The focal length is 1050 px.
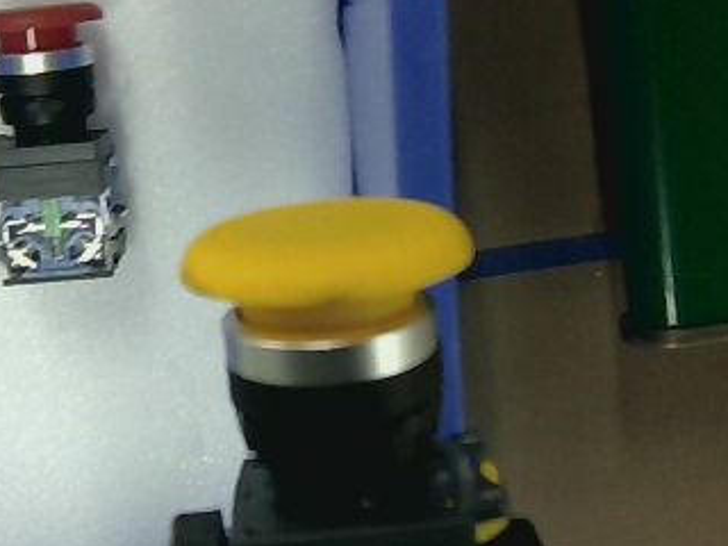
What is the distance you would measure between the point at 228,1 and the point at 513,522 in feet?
0.695

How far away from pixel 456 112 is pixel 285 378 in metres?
0.233

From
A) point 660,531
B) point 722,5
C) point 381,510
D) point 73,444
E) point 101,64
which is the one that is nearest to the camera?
point 381,510

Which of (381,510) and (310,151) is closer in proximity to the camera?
(381,510)

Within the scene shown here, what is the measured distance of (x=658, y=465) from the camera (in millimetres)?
394

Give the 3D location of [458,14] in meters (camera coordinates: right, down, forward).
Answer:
(0.031, -0.086, 0.350)

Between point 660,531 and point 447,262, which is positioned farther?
point 660,531

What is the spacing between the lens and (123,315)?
33.5cm

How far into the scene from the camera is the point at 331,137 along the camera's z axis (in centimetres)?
32.7

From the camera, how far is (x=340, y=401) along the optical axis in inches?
5.41

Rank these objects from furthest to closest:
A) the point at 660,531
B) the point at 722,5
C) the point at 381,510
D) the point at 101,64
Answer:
the point at 660,531 → the point at 101,64 → the point at 722,5 → the point at 381,510

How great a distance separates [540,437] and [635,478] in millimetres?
39

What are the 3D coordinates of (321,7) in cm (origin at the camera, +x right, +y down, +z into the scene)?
(-1.3, -8.1, 31.7)

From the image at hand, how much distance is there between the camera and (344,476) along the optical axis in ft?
0.464

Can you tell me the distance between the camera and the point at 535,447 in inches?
15.28

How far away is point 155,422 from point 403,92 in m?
0.169

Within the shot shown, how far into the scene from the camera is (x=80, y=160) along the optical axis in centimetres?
29.2

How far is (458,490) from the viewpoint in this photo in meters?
0.146

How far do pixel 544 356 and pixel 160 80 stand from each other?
0.166 metres

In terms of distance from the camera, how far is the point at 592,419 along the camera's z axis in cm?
38.8

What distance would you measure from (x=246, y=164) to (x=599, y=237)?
0.127 metres

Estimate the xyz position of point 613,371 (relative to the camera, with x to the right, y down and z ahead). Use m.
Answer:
(0.088, 0.035, 0.384)

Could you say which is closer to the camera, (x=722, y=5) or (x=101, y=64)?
(x=722, y=5)
